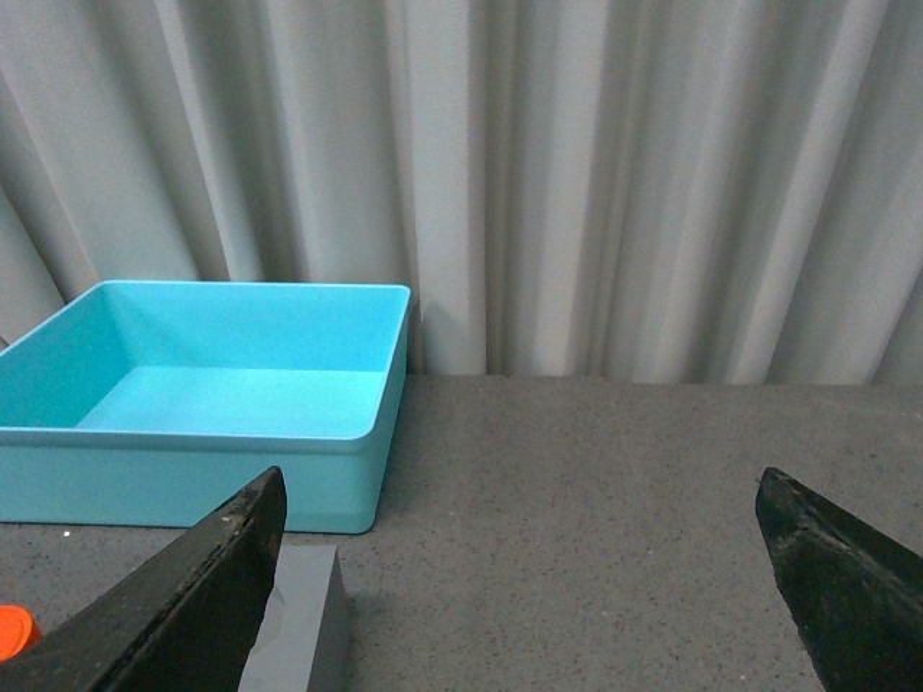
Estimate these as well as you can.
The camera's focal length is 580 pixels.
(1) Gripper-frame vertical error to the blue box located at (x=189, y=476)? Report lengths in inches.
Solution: 7.9in down
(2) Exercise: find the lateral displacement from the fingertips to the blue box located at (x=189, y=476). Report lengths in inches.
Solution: 7.8in to the left
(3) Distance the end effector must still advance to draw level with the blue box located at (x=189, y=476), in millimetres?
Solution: ~222mm
